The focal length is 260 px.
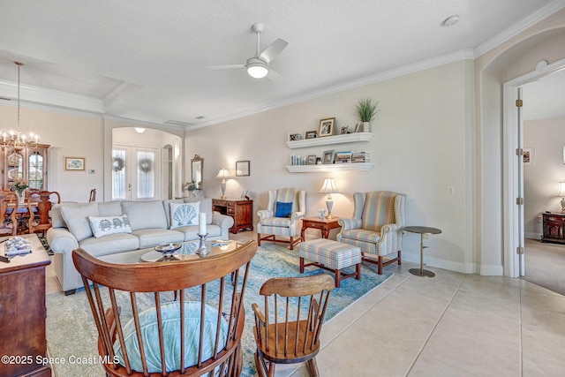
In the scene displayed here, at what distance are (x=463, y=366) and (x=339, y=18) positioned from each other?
3139mm

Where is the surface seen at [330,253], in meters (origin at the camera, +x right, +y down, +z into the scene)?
(0.54, 0.73, 2.95)

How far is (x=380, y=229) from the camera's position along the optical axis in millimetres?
3705

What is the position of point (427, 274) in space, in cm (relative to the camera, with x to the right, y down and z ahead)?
(184, 109, 333)

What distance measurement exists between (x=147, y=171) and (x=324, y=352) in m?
9.49

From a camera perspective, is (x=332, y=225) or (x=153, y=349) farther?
(x=332, y=225)

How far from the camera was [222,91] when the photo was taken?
4.95 meters

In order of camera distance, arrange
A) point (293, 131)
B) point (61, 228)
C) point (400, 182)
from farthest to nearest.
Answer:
point (293, 131) → point (400, 182) → point (61, 228)

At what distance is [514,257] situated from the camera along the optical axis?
322 centimetres

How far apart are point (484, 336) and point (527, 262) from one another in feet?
9.02

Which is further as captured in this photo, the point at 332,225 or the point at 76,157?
the point at 76,157

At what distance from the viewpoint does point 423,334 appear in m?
2.02

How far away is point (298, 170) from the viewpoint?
5.10m

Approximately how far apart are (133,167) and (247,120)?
5.35 metres

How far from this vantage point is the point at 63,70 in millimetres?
4551

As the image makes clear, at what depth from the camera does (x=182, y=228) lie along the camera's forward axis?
3953 millimetres

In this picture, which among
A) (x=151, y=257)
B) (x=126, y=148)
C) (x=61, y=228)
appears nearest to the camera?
(x=151, y=257)

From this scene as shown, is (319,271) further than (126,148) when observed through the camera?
No

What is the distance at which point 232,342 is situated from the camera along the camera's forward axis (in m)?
1.11

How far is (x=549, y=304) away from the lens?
2.51m

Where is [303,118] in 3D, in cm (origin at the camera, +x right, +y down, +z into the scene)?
(41, -138, 519)

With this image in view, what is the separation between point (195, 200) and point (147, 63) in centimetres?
215

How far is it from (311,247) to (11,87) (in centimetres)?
660
